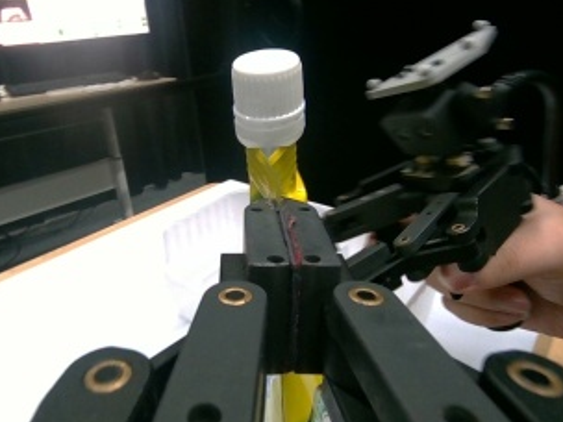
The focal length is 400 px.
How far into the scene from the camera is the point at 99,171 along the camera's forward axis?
66.81 inches

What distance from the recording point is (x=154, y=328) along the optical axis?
1.254 feet

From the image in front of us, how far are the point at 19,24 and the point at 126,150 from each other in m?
0.680

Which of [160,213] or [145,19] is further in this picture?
[145,19]

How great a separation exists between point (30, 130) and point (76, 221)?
0.492m

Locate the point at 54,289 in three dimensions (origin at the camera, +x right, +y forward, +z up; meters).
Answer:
(-0.261, 0.436, -0.091)

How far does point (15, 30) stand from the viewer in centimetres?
117.2

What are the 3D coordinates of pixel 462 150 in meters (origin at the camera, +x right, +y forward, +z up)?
(0.097, 0.228, 0.033)

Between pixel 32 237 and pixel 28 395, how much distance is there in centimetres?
163.8

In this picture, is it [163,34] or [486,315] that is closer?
[486,315]

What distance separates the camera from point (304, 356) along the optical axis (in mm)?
84

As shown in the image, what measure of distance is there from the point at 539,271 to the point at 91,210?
6.385 ft

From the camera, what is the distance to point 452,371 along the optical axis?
0.056 metres

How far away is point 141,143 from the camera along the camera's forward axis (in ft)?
5.922

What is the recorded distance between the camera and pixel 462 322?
394 mm

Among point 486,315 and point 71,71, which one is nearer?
point 486,315

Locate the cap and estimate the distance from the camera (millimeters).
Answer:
[267, 97], 108 millimeters

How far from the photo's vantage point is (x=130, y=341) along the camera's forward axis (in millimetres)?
366
